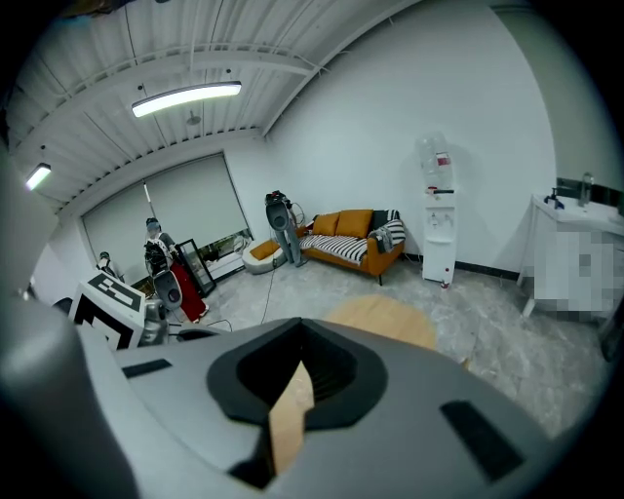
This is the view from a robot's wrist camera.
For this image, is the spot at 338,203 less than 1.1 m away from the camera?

No

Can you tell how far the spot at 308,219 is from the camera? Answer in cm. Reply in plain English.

The spot at 308,219 appears at a camera distance of 290.5 cm.

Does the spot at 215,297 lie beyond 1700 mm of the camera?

Yes

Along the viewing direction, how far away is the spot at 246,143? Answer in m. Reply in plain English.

The spot at 246,143 lies at roughly 2.609 m from the camera.

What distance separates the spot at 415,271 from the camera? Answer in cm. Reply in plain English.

From the lens, the spot at 415,271 is about 138.8 cm away.

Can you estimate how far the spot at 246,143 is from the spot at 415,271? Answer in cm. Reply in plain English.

The direct distance between the spot at 415,271 and the spot at 246,143 works out to 369.7 cm.

